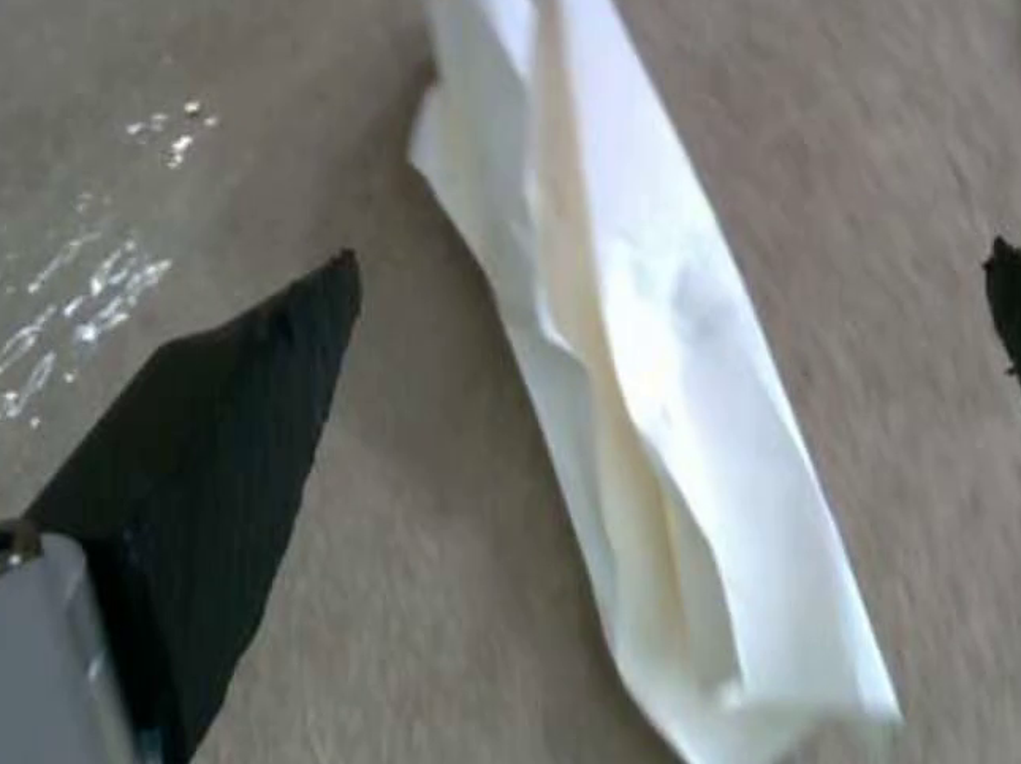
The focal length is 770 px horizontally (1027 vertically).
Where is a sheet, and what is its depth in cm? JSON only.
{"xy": [646, 394], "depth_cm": 25.6}
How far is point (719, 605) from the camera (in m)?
0.247
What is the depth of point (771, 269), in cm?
32.4
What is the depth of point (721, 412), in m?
0.262
